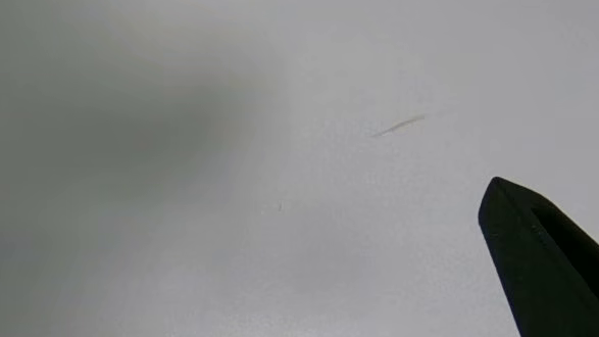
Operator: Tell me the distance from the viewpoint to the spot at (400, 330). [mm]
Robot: Looks like 265 mm.
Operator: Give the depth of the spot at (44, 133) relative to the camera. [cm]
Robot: Around 23.3 cm.
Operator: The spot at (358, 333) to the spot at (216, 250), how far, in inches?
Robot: Best guess: 2.5 in.
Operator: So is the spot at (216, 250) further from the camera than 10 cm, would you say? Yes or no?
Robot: Yes
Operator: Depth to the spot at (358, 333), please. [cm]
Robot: Looks like 26.1 cm.
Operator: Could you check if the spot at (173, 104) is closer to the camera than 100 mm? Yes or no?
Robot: No
